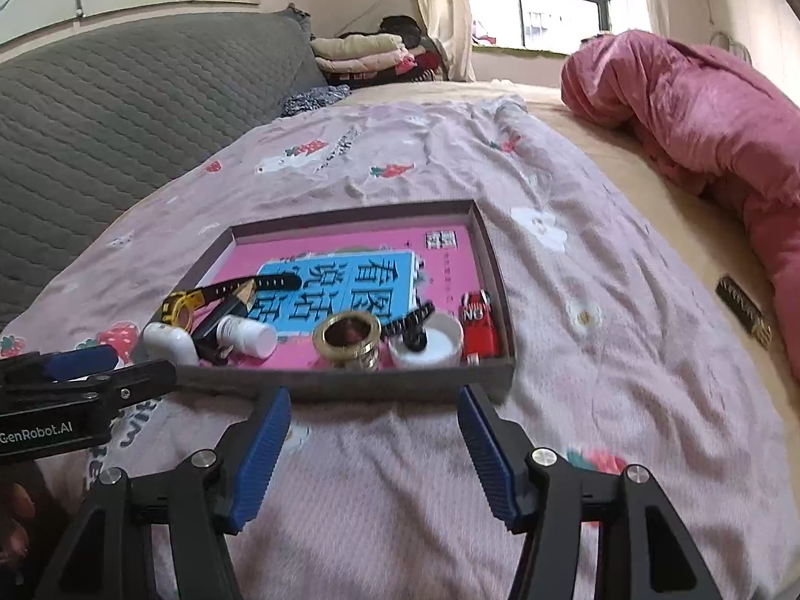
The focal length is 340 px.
### For this image, determine the depth of the red toy car. (in mm)
221 mm

### If I'm looking through this camera, how far away is the white pill bottle? (in mm)
243 mm

### The white round lid seen at (433, 347) and the red toy car seen at (478, 333): distance? (in mm)
32 mm

### For a two-finger grasp, how wide is the white pill bottle? (in mm)
28 mm

### how far away is the white earbud case seen at (173, 345) from the white pill bottle seen at (247, 335)
(in mm)
62 mm

